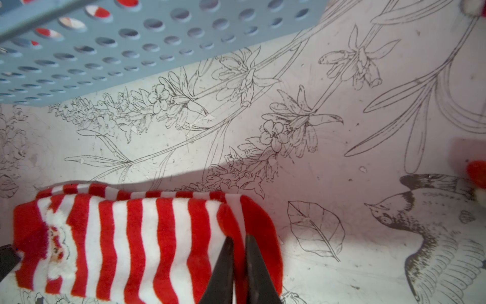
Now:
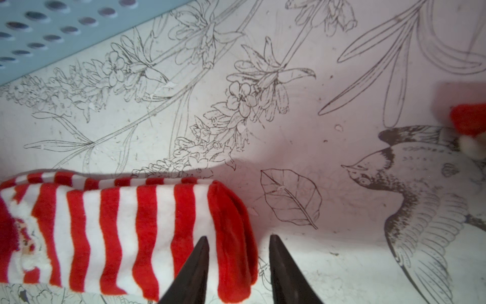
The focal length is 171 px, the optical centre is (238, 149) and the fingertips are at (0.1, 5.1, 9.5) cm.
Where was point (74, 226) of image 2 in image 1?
[103, 235]
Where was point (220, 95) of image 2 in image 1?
[254, 130]
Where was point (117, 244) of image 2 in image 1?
[141, 254]
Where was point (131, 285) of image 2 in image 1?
[152, 297]
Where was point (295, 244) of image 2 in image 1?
[317, 275]
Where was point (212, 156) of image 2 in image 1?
[243, 184]
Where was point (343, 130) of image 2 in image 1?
[367, 171]
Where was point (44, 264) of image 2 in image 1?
[68, 273]
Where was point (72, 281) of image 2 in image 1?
[99, 289]
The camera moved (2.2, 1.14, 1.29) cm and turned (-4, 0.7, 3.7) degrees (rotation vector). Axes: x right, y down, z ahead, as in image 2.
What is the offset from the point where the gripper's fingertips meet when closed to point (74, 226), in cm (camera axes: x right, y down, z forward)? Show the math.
In image 1: (103, 235)
Lens distortion: small
With the camera's turn undone = (103, 235) rotated by (4, -0.7, -3.7) degrees = (110, 230)
Parallax in x = 110 − 74 = 36 px
Pixels from centre = 110 − 238 = -128 px
Depth = (focal length × move right − pixels from centre × move ahead) ÷ parallax = (171 × 2.2 − (-128) × 1.29) ÷ 36 = (376.2 − (-165.12)) ÷ 36 = 541.32 ÷ 36 = 15.0 cm
Right of the camera ≈ -14.5 cm
Down from the camera ≈ 6.3 cm
From the fingertips = (right, down, depth) − fingertips = (-14.5, 6.3, 15.0) − (0.1, 5.1, 9.5) = (-14.6, 1.2, 5.5) cm
Would closing now pinch that exact spot? no
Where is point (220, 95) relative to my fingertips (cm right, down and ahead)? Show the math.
In image 1: (254, 130)
Lens distortion: small
With the camera's turn undone = (254, 130) rotated by (4, -0.7, -3.7) degrees = (250, 117)
Parallax in x = 250 − 220 = 30 px
Pixels from centre = 250 − 238 = 12 px
Depth = (focal length × move right − pixels from centre × move ahead) ÷ parallax = (171 × 2.2 − 12 × 1.29) ÷ 30 = (376.2 − 15.48) ÷ 30 = 360.72 ÷ 30 = 12.0 cm
Right of the camera ≈ -1.3 cm
Down from the camera ≈ -3.5 cm
From the fingertips = (right, down, depth) − fingertips = (-1.3, -3.5, 12.0) − (0.1, 5.1, 9.5) = (-1.4, -8.6, 2.5) cm
Would closing now pinch that exact spot? no
